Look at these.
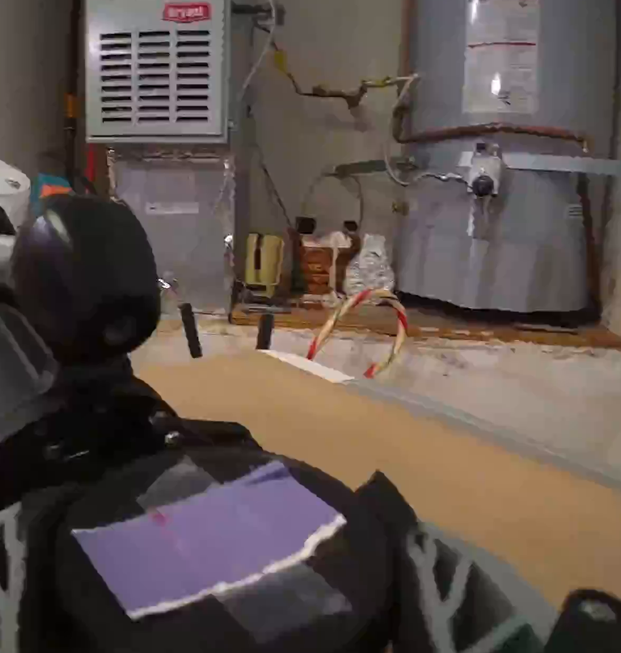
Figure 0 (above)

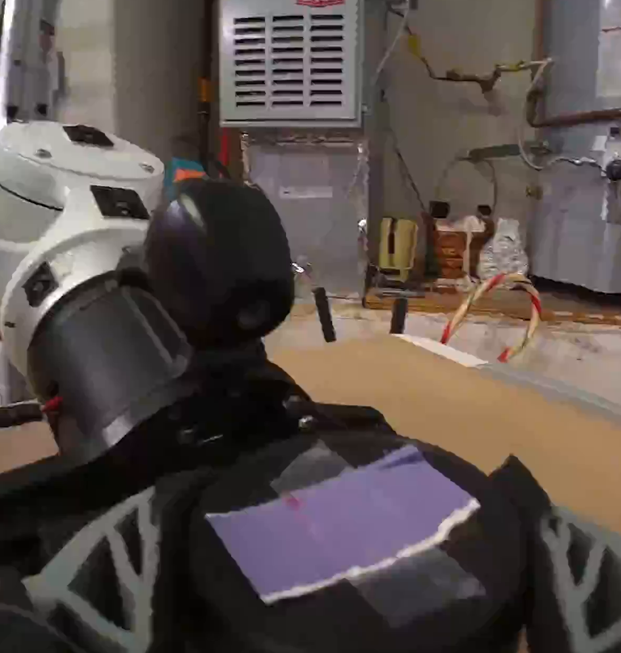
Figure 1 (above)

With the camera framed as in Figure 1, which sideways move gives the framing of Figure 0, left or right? Right
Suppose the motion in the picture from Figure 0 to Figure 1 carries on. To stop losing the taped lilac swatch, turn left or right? Right
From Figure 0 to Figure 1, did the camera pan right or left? Left
